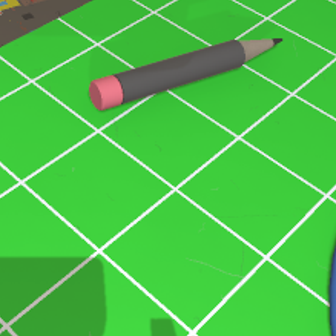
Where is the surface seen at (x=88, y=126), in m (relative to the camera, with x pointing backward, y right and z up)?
(-0.306, -0.042, 0.022)

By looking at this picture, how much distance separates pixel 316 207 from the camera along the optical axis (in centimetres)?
29.4

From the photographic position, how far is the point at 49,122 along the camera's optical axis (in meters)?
0.304

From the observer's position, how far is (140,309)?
242 millimetres

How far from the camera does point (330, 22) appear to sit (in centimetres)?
40.4

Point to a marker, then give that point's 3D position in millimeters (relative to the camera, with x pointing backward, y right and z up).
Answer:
(173, 71), at (-324, 3, 52)

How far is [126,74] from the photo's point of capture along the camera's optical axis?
31.3 centimetres

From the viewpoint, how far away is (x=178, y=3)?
1.295ft

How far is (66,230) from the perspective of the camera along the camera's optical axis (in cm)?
26.1

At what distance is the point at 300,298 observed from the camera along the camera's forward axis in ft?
0.850
